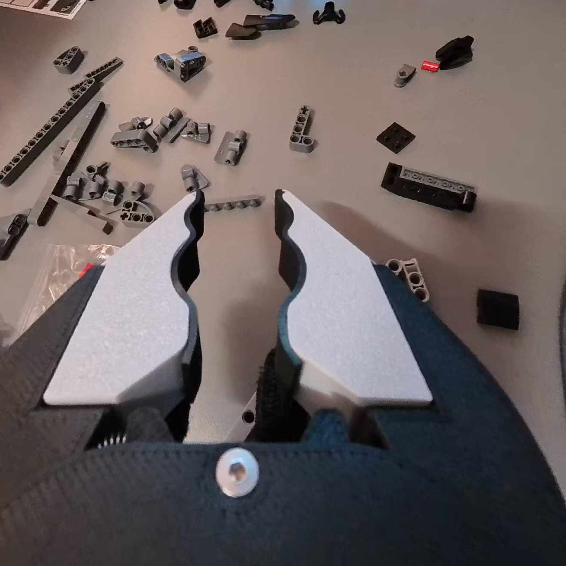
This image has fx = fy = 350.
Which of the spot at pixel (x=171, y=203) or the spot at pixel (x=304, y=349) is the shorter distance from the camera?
the spot at pixel (x=304, y=349)
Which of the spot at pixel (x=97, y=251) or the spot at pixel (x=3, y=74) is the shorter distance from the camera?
the spot at pixel (x=97, y=251)
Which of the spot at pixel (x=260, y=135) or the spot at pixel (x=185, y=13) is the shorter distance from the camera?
the spot at pixel (x=260, y=135)
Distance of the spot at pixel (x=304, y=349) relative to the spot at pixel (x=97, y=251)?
around 17.3 centimeters
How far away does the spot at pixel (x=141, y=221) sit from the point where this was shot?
around 19.9 centimeters
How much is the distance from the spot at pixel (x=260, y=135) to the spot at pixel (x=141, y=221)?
around 9.7 centimeters
